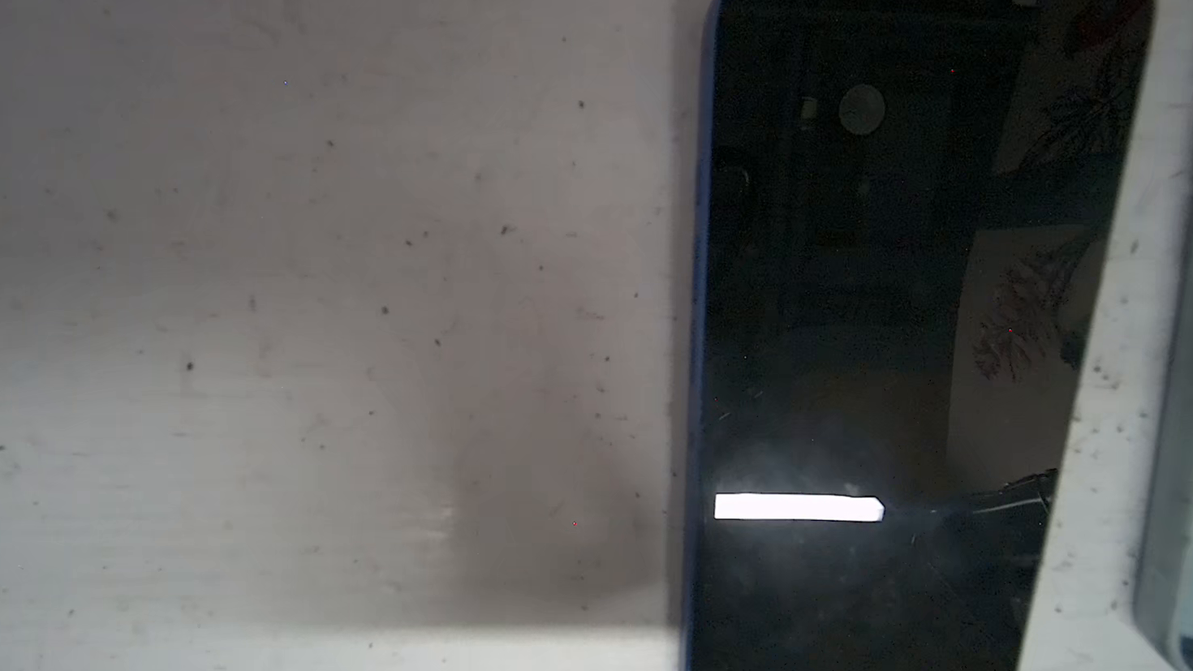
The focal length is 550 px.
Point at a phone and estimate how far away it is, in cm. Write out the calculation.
Location: (921, 76)
Edges: (694, 330), (1083, 350)
Span in pixels = √((1083 − 694)² + (350 − 330)²) = 390 px
Real span ≈ 7.1 cm
Distance = focal length × real span / span in pixels = 550 × 7.1 / 390 = 10.0 cm
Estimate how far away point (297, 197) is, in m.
0.102
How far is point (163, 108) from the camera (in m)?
0.099
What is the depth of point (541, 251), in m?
0.105
